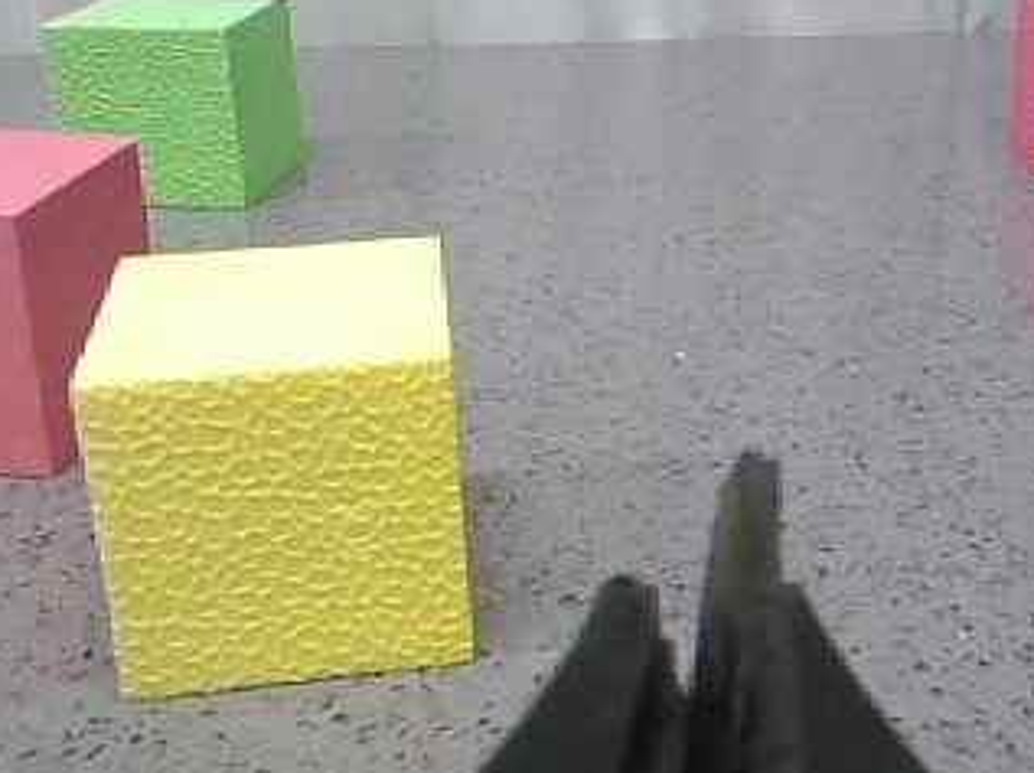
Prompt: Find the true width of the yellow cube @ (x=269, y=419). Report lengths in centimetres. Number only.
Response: 5.9

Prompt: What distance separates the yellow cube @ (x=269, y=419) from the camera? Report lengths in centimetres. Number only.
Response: 26.2

